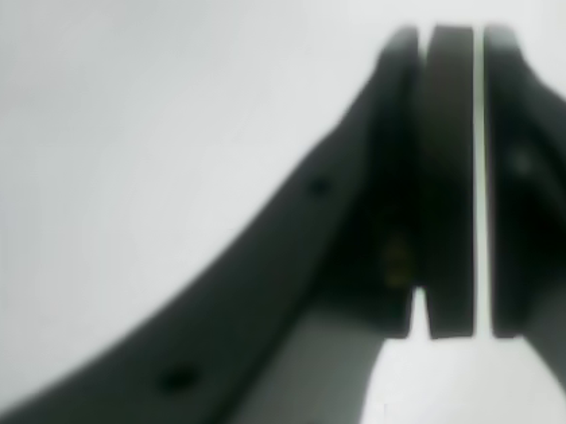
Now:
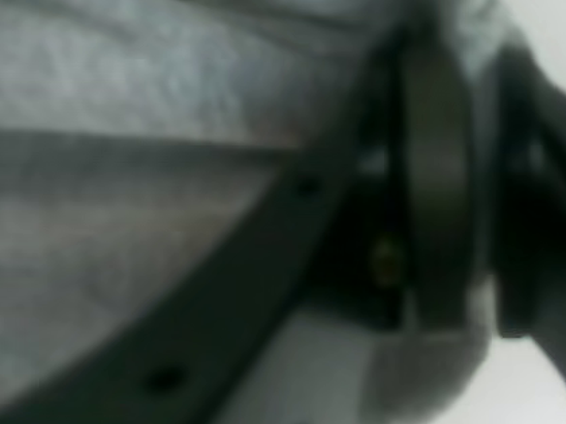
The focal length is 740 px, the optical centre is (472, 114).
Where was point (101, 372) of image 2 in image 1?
on the gripper
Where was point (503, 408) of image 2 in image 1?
out of view
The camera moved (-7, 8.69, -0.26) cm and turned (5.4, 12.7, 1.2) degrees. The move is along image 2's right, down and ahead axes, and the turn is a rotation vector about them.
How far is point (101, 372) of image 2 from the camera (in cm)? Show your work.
Same point in image 1: it moves with the camera, so can't triangulate
Depth ≈ 5.8 cm
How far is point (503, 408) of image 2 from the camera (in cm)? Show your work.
Same point in image 1: out of view, so can't triangulate
Depth ≈ 30.1 cm
